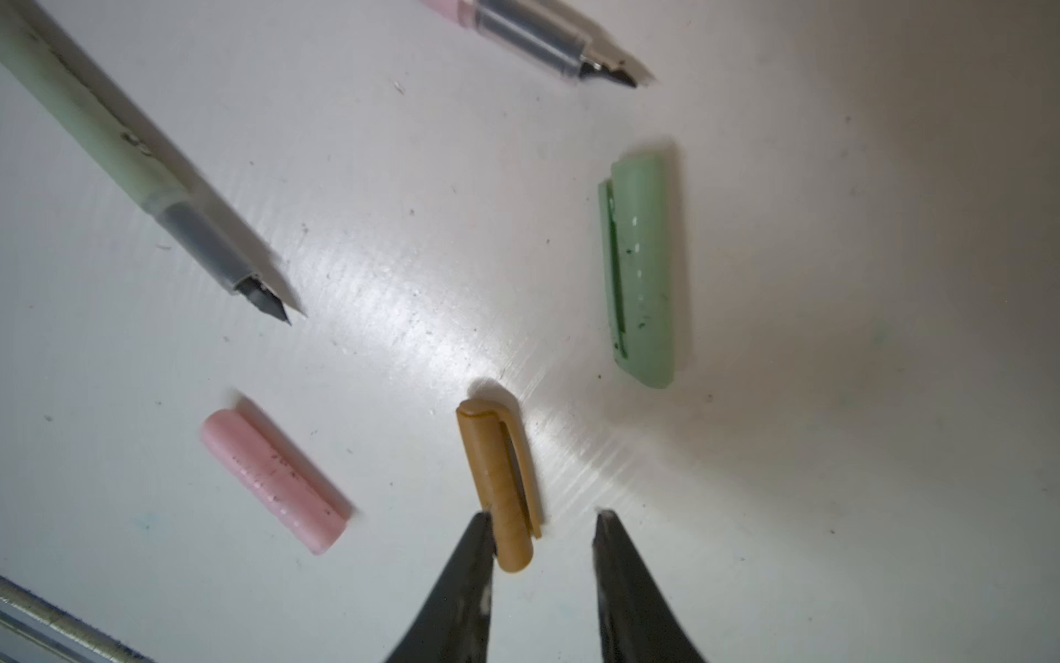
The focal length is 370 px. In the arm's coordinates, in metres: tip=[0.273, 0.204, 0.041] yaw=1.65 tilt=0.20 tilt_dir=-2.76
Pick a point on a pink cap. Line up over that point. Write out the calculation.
Pink cap: pixel (244, 452)
Where the gripper would land: (545, 453)
Offset right in the image ≈ -0.101 m
Offset up in the image ≈ 0.001 m
Image right, in the arm's axes = (cos(yaw), sin(yaw)) = (cos(1.65), sin(1.65)) = (-0.079, 0.997)
Image up, in the arm's axes = (-sin(yaw), cos(yaw)) = (-0.997, -0.079)
Move = offset right × image right + offset up × image up = -0.101 × (-0.079, 0.997) + 0.001 × (-0.997, -0.079) = (0.007, -0.101) m
Goal = tip + move = (0.273, 0.204) + (0.007, -0.101) = (0.280, 0.103) m
Distance to move = √(0.007² + (-0.101)²) = 0.101 m
Already lined up (within 0.02 m)? 0.101 ≥ 0.02, so no
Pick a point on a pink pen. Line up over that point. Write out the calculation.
Pink pen: pixel (520, 24)
Where the gripper would land: (545, 453)
Offset right in the image ≈ -0.006 m
Offset up in the image ≈ 0.113 m
Image right, in the arm's axes = (cos(yaw), sin(yaw)) = (cos(1.65), sin(1.65)) = (-0.079, 0.997)
Image up, in the arm's axes = (-sin(yaw), cos(yaw)) = (-0.997, -0.079)
Move = offset right × image right + offset up × image up = -0.006 × (-0.079, 0.997) + 0.113 × (-0.997, -0.079) = (-0.112, -0.015) m
Goal = tip + move = (0.273, 0.204) + (-0.112, -0.015) = (0.161, 0.189) m
Distance to move = √((-0.112)² + (-0.015)²) = 0.113 m
Already lined up (within 0.02 m)? 0.113 ≥ 0.02, so no
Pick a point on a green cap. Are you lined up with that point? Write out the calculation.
Green cap: pixel (635, 189)
Where the gripper would land: (545, 453)
Offset right in the image ≈ 0.022 m
Offset up in the image ≈ 0.078 m
Image right, in the arm's axes = (cos(yaw), sin(yaw)) = (cos(1.65), sin(1.65)) = (-0.079, 0.997)
Image up, in the arm's axes = (-sin(yaw), cos(yaw)) = (-0.997, -0.079)
Move = offset right × image right + offset up × image up = 0.022 × (-0.079, 0.997) + 0.078 × (-0.997, -0.079) = (-0.080, 0.016) m
Goal = tip + move = (0.273, 0.204) + (-0.080, 0.016) = (0.193, 0.220) m
Distance to move = √((-0.080)² + 0.016²) = 0.082 m
Lined up (within 0.02 m)? 0.082 ≥ 0.02, so no
